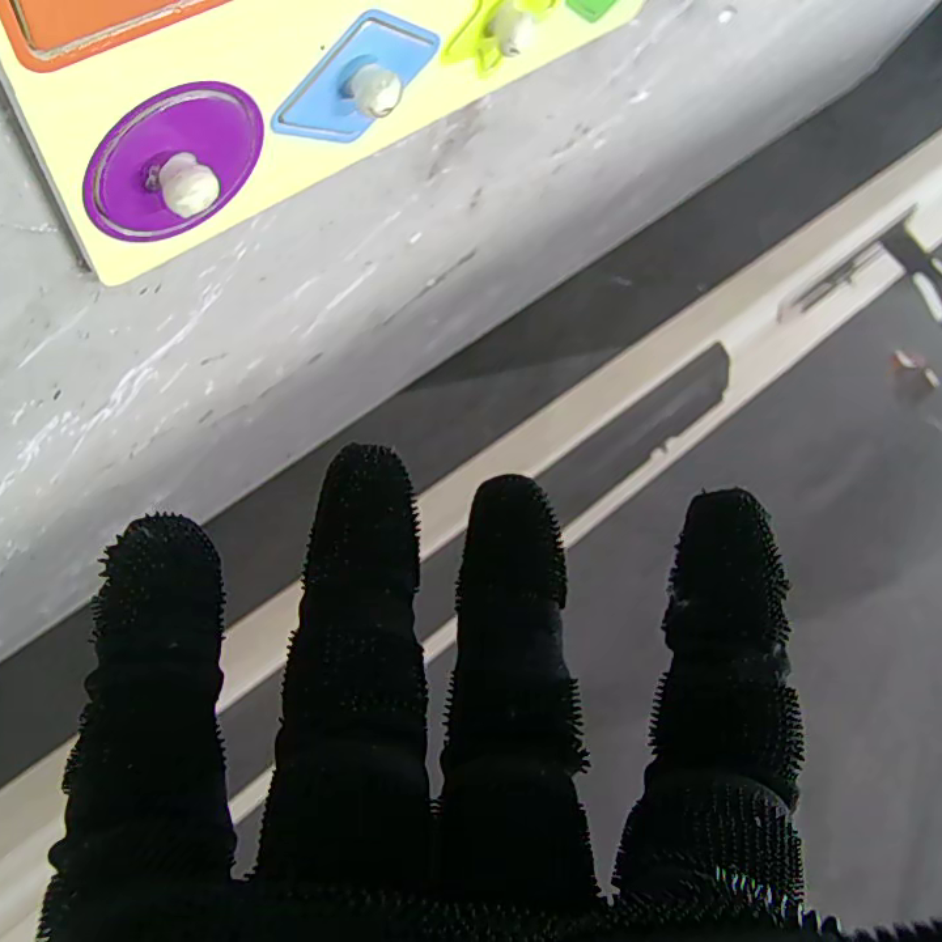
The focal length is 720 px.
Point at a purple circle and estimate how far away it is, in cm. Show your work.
Position in the image: (200, 119)
Opposite edges: (96, 223), (251, 99)
Size in pixels = √((251 - 96)² + (223 - 99)²) = 198 px
Actual size ≈ 4.9 cm
Depth = focal length × actual size / size in pixels = 720 × 4.9 / 198 = 17.8 cm
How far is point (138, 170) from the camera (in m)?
0.170
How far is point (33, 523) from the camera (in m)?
0.301
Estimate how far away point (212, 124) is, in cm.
17.5
